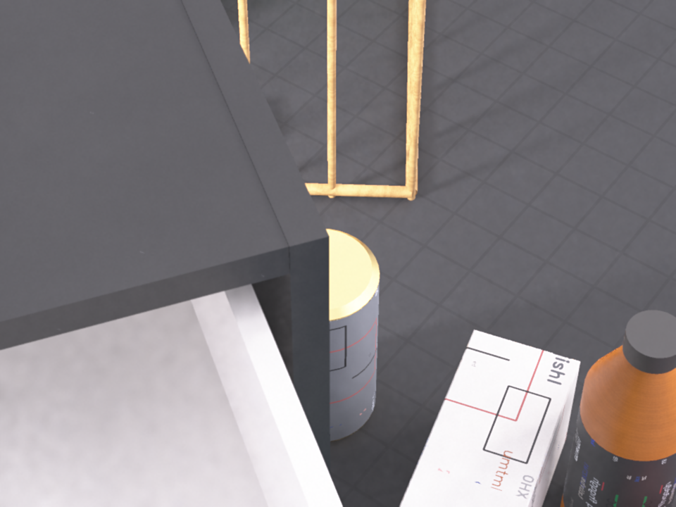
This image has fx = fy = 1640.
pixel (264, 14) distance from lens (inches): 48
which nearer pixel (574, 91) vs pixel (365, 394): pixel (365, 394)
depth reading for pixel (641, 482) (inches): 34
